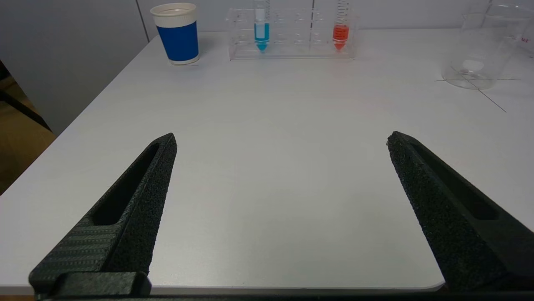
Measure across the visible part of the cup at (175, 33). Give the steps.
True size ≈ 6.5 cm
Opposite edges: (159, 35), (196, 32)
Apparent size = √((196 − 159)² + (35 − 32)²) = 37 px
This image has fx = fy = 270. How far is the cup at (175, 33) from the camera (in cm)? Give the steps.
Depth = focal length × true size ÷ apparent size = 270 × 6.5 ÷ 37 = 47.4 cm
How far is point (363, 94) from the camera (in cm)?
41.5
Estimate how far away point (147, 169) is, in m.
0.095
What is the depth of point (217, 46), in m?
0.581
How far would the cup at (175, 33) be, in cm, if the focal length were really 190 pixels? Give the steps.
Depth = focal length × true size ÷ apparent size = 190 × 6.5 ÷ 37 = 33.4 cm
